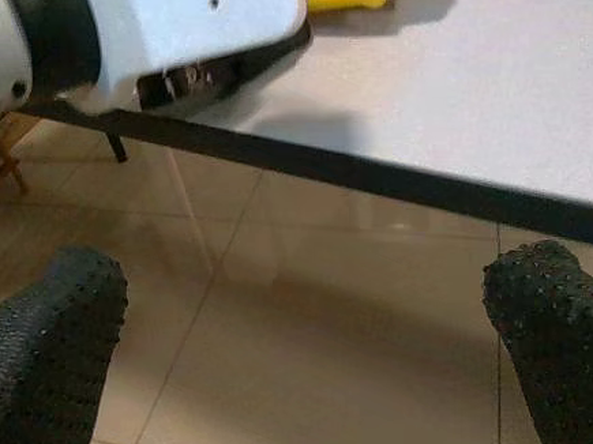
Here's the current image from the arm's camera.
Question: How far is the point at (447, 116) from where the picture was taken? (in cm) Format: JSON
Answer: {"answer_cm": 19}

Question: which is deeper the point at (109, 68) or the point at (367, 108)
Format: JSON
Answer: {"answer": "point at (367, 108)"}

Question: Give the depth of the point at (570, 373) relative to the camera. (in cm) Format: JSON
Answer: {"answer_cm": 8}

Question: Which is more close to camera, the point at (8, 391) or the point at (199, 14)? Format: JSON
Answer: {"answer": "point at (8, 391)"}

